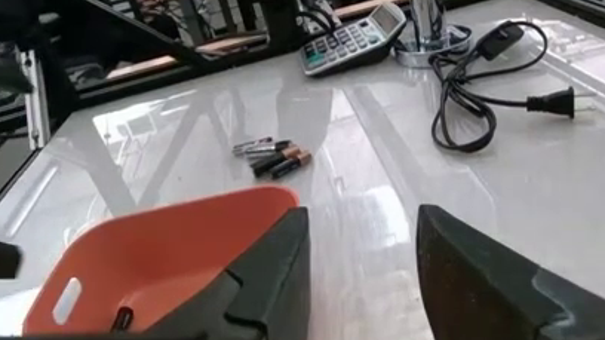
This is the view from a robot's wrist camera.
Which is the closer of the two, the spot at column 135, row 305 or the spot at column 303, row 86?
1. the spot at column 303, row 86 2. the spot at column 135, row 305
2
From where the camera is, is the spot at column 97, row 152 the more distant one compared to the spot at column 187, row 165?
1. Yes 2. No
1
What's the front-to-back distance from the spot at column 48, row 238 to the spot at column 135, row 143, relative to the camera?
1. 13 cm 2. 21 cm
1
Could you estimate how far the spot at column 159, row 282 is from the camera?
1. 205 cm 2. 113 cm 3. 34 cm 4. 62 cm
3
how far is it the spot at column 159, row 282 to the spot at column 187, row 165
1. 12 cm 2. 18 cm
2
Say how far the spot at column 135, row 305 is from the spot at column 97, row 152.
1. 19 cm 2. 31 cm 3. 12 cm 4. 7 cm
2
